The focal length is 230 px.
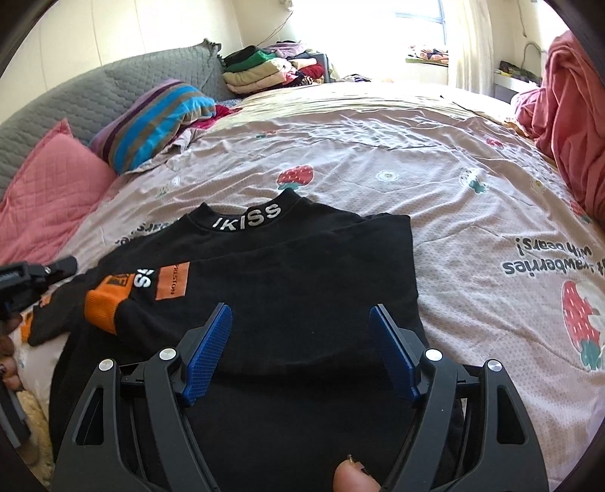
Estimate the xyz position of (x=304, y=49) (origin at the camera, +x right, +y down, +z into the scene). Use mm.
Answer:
(40, -2019, 1704)

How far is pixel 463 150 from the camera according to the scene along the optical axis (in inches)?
13.76

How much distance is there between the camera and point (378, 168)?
1.132 feet

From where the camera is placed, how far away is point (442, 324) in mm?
156

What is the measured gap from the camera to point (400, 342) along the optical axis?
81mm

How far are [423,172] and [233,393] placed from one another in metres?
0.379

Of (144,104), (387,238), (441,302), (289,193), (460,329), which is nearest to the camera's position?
(460,329)

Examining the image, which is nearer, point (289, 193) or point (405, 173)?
point (289, 193)

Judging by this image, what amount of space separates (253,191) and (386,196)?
7.91 inches

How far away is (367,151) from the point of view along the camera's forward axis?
0.387m

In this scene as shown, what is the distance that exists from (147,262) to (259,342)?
0.202m

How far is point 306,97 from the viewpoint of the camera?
3.174 ft

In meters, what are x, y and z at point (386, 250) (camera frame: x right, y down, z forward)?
(0.079, 0.002, 0.205)

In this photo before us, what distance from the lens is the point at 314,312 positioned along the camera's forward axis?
18.3 centimetres

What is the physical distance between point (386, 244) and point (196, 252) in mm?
214

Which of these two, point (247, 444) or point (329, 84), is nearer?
point (247, 444)

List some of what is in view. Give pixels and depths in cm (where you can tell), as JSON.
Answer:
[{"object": "strawberry-print bedspread", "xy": [434, 159], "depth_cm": 33.8}, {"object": "cuff", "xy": [104, 305]}]

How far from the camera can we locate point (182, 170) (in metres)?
0.495
